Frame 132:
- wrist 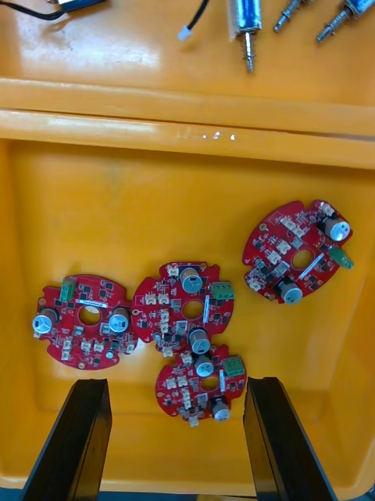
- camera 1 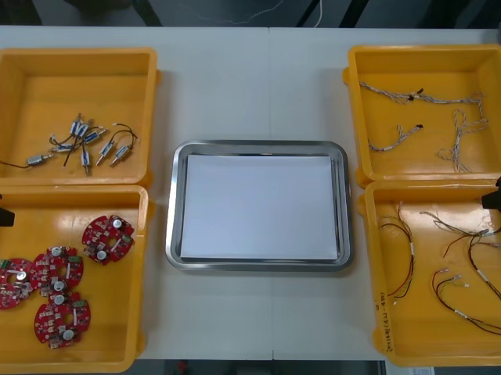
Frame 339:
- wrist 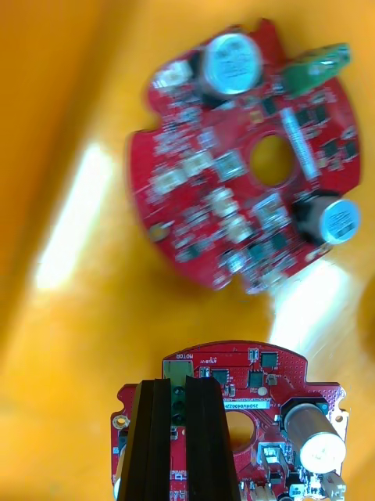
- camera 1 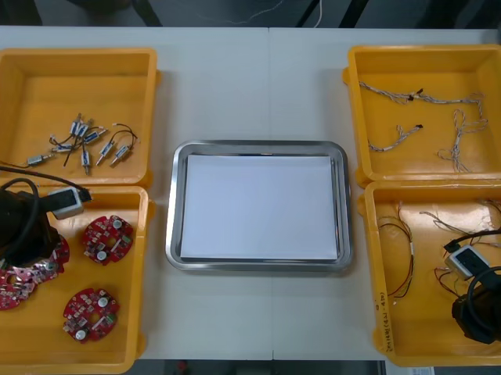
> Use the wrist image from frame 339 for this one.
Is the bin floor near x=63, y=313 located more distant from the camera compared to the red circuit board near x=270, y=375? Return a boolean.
true
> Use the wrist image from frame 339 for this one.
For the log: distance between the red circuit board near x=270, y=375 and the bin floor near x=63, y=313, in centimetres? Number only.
8.9
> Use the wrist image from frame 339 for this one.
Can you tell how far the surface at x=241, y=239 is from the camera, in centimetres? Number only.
11.0
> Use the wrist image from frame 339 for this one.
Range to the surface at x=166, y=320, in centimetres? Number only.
13.9
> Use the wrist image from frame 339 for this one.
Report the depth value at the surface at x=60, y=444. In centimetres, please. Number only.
16.0
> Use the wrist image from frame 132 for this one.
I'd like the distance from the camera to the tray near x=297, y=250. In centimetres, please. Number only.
25.0
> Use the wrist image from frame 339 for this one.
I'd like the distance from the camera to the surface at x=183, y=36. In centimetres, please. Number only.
10.4
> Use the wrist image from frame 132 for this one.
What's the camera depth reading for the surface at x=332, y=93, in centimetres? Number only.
21.9
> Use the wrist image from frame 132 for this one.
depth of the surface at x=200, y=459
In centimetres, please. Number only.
28.4
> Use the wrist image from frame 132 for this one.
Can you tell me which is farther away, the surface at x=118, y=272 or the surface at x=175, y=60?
surface at x=118, y=272
